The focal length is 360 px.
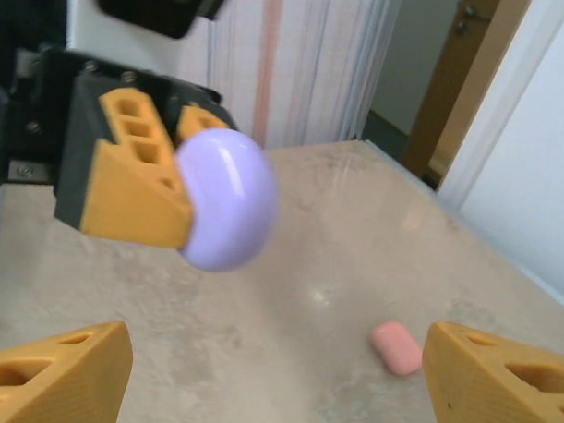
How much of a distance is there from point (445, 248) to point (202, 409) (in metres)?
0.44

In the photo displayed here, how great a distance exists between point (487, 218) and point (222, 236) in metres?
0.75

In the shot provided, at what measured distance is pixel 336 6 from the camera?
2.340 feet

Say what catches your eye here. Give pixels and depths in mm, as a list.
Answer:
- pink case [397,347]: 408 mm

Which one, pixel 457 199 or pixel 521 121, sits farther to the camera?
pixel 457 199

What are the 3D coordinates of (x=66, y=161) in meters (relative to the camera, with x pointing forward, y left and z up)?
(0.137, 0.083, 0.019)

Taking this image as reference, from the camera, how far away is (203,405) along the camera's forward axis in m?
0.35

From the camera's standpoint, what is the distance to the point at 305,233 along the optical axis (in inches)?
22.63

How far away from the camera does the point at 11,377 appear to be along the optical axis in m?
0.07

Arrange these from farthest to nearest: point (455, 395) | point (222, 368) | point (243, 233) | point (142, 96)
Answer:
1. point (222, 368)
2. point (142, 96)
3. point (243, 233)
4. point (455, 395)

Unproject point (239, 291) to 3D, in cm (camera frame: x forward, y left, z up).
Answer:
(46.6, 5.5, -10.3)

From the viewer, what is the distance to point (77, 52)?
14.6cm

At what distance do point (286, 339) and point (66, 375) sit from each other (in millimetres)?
375

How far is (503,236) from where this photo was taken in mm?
696

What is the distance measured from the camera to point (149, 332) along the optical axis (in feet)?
1.32

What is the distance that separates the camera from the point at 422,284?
0.52 m

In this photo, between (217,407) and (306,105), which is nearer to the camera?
(217,407)

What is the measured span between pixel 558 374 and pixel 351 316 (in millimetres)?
404
